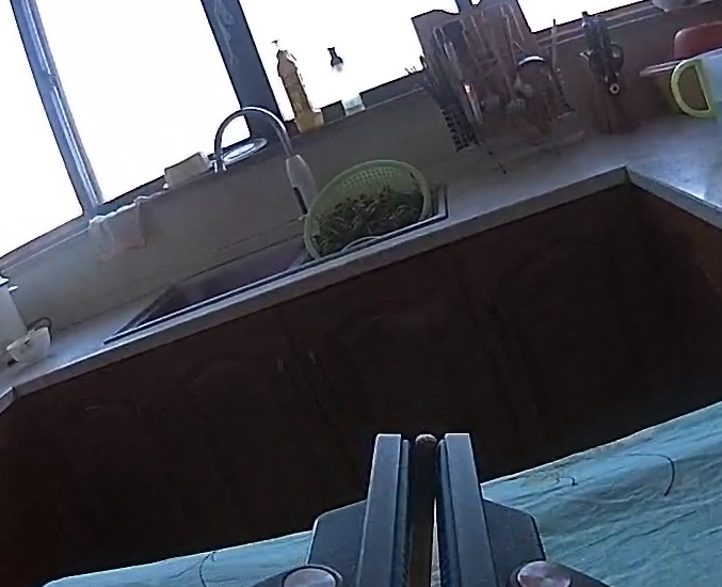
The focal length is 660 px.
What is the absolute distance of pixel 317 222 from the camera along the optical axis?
4.923 ft

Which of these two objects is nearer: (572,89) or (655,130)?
(655,130)

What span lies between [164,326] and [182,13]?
1.042 m

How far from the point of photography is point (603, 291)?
3.854 ft

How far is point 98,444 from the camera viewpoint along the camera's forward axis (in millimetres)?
1383

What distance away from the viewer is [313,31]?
5.802 ft

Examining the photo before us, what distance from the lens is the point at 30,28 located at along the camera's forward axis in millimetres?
1841

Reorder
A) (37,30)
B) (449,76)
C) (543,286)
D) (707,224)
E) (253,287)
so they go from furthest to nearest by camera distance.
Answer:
(37,30)
(449,76)
(253,287)
(543,286)
(707,224)

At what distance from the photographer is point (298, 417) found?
1.311 meters

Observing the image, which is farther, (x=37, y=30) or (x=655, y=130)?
(x=37, y=30)

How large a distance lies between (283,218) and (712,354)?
3.750 feet

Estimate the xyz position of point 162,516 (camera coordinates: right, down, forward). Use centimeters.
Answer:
(-46.7, 51.5, 142.2)

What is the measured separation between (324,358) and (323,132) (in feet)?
2.182

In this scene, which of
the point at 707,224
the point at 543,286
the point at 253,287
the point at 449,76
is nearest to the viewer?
the point at 707,224

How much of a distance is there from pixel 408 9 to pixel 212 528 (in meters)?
1.450

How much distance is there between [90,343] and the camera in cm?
145.7

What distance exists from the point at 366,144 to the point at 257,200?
327 mm

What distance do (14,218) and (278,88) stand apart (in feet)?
3.440

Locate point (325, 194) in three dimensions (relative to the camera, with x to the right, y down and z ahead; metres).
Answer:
(-0.083, -0.230, 1.527)

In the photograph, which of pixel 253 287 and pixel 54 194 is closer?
pixel 253 287

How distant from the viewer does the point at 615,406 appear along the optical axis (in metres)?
1.237

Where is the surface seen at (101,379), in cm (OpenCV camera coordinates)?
(-56.1, 18.5, 133.4)

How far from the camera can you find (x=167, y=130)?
1916 mm
